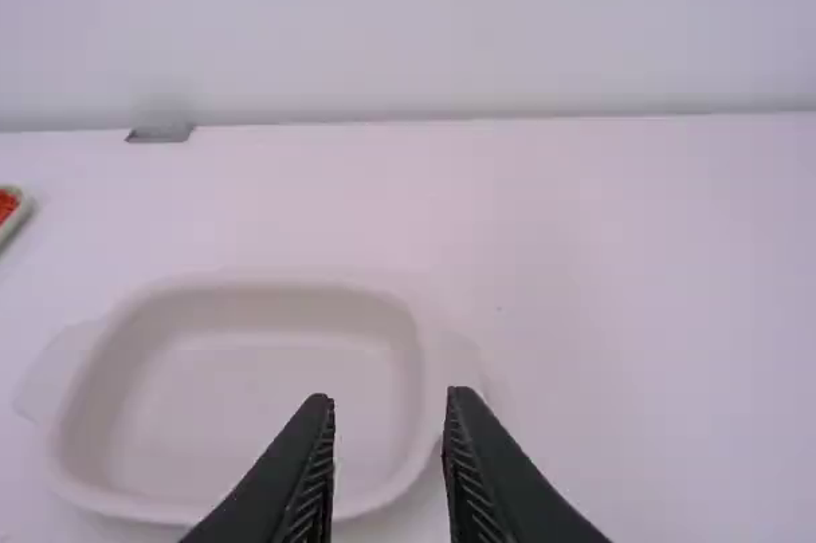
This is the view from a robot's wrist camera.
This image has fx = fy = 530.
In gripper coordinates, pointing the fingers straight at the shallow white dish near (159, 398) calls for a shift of 135 mm to the left and 150 mm down.
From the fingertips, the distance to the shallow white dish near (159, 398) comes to 257 mm.
